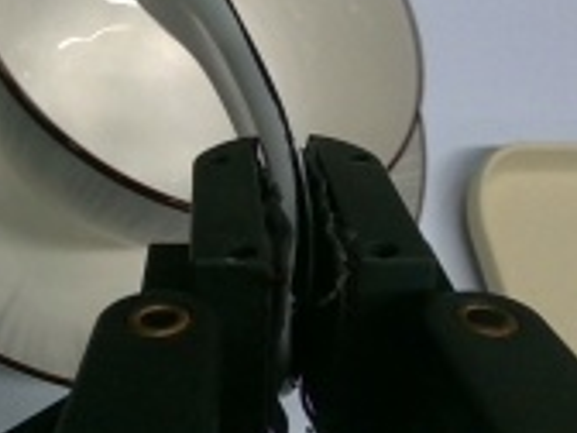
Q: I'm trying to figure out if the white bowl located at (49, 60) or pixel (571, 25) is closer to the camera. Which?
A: the white bowl located at (49, 60)
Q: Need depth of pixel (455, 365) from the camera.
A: 70 mm
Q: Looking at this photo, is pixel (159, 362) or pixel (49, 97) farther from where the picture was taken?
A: pixel (49, 97)
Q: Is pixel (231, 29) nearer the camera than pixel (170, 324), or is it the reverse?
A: pixel (170, 324)
